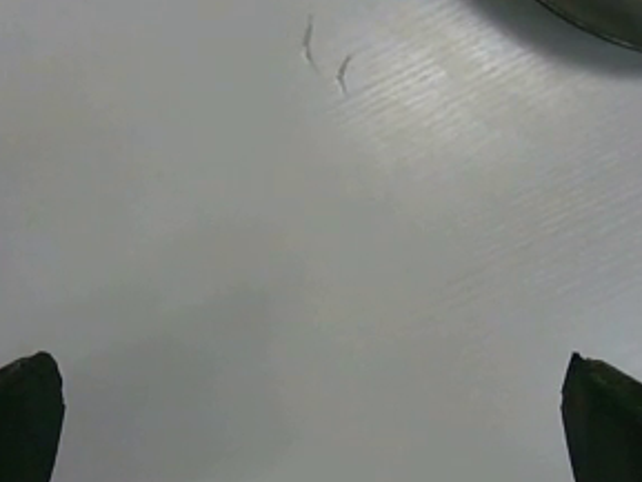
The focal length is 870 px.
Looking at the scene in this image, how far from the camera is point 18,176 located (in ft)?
1.041

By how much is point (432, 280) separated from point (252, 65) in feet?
0.346

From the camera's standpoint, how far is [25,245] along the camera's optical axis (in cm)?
32.0

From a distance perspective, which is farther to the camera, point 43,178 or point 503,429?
point 503,429

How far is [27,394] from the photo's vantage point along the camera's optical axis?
0.136 metres

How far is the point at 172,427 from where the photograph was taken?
33.3cm

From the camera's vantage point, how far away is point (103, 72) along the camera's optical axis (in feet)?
1.037

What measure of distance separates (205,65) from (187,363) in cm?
11.1

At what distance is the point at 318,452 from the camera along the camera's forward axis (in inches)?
13.36

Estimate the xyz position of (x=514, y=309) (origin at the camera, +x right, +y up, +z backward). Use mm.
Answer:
(76, -27, -340)

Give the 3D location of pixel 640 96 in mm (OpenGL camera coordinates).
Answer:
(124, 56, -335)

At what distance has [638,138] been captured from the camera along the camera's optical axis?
13.25 inches

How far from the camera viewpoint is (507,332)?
341 millimetres

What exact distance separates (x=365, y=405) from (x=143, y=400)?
8.5cm

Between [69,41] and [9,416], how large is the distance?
0.213 m

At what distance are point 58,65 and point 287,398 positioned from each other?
0.149 metres

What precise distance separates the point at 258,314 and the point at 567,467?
5.56 inches

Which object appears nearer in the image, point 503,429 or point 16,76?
point 16,76

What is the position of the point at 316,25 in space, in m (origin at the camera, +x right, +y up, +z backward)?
(-0.001, 0.079, -0.321)

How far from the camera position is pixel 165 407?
331mm
